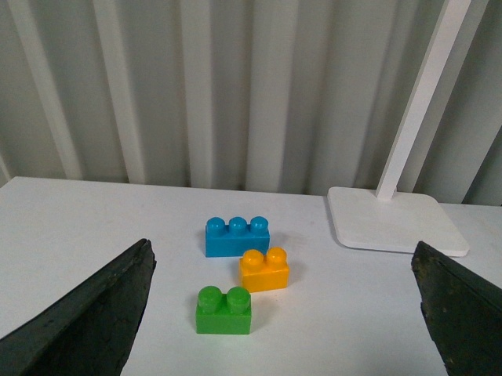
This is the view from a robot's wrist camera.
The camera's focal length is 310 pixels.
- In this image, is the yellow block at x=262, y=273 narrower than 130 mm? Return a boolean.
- true
